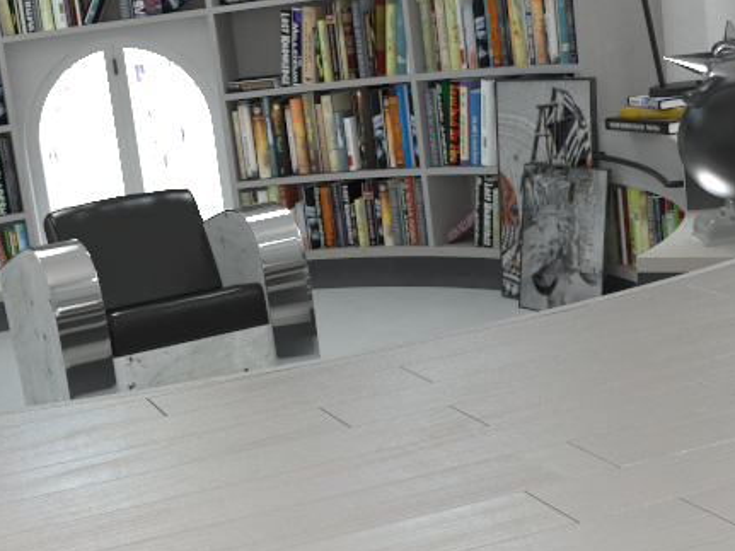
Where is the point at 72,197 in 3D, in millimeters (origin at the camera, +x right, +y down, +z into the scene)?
(-6149, -1639, 31185)

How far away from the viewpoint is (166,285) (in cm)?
494

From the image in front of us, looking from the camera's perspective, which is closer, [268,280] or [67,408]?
[67,408]

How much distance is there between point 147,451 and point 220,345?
246 centimetres

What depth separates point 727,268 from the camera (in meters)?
2.89

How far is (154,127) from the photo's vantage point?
3190 centimetres

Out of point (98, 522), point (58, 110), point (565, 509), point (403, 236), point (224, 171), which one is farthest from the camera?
point (58, 110)

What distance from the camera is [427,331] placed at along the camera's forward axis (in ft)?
18.7

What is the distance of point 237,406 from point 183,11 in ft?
15.9

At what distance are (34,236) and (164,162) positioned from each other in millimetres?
25329

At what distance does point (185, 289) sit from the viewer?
4.95 metres

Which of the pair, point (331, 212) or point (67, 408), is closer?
point (67, 408)

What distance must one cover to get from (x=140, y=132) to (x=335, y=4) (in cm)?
2577

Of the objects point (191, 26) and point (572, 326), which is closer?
point (572, 326)

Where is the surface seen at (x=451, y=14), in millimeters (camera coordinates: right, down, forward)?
(332, -1053, 6199)

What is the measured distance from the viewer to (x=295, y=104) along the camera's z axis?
6.61 metres

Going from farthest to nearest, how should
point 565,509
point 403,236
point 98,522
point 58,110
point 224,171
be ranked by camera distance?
point 58,110
point 224,171
point 403,236
point 98,522
point 565,509

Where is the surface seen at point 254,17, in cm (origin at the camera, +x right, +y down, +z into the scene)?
(-51, -117, 688)

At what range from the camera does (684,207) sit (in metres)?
4.71

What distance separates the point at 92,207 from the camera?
16.3ft

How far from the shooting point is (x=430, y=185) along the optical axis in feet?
21.0

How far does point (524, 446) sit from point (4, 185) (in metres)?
5.06

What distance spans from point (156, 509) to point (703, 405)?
745 millimetres
